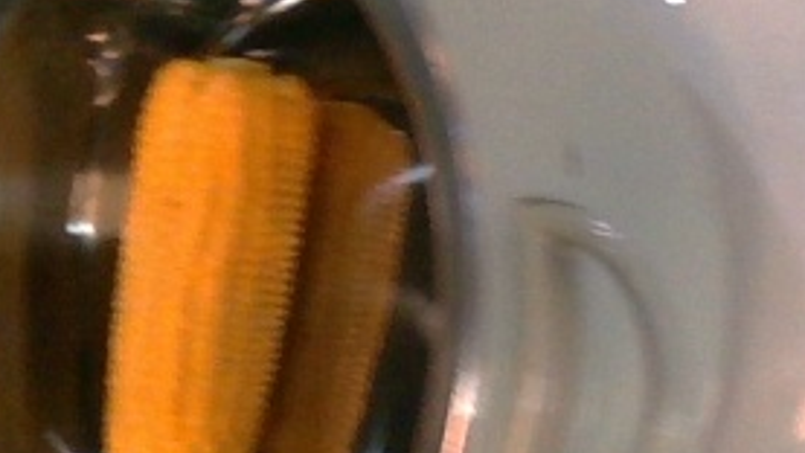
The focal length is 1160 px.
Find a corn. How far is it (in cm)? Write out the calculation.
Position in the image: (222, 126)
Edge pixels: (115, 298), (282, 322)
Size in pixels = √((282 - 115)² + (322 - 298)²) = 169 px
Real size ≈ 4.5 cm
Distance = focal length · real size / size in pixels = 1160 · 4.5 / 169 = 30.9 cm
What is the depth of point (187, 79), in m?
0.30
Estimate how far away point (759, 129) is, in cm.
34.6
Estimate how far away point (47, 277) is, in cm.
38.6
